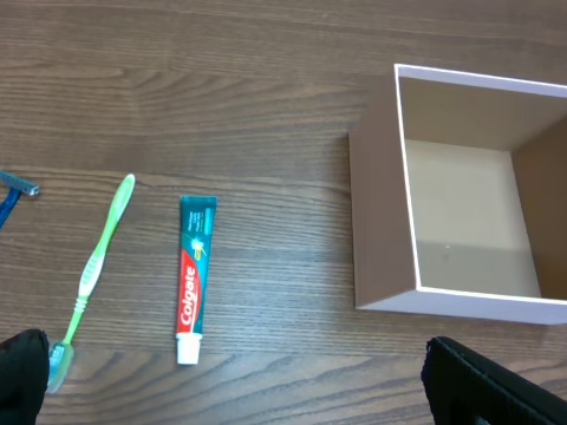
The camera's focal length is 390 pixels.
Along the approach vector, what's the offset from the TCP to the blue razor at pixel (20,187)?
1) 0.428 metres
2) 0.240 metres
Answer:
2) 0.240 metres
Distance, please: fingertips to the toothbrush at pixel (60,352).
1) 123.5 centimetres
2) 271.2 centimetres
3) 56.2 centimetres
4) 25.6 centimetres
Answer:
4) 25.6 centimetres
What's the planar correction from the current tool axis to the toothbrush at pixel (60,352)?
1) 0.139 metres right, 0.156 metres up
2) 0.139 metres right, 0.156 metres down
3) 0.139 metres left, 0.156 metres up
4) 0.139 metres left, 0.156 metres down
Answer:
4) 0.139 metres left, 0.156 metres down
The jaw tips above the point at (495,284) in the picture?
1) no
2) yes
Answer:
1) no
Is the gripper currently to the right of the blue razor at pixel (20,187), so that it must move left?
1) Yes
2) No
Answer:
1) Yes
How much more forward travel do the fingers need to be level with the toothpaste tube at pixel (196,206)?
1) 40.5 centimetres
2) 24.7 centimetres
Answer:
2) 24.7 centimetres
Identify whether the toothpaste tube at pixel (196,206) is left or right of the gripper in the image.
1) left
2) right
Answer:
1) left
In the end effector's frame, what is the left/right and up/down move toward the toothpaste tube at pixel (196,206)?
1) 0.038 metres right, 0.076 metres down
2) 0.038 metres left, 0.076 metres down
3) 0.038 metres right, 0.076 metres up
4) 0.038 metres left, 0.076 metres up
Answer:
2) 0.038 metres left, 0.076 metres down
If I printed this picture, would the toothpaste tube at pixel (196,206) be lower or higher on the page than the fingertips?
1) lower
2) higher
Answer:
2) higher
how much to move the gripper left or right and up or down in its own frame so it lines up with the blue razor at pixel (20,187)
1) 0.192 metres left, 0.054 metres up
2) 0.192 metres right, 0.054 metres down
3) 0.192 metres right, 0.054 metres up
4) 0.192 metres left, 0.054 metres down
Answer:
4) 0.192 metres left, 0.054 metres down
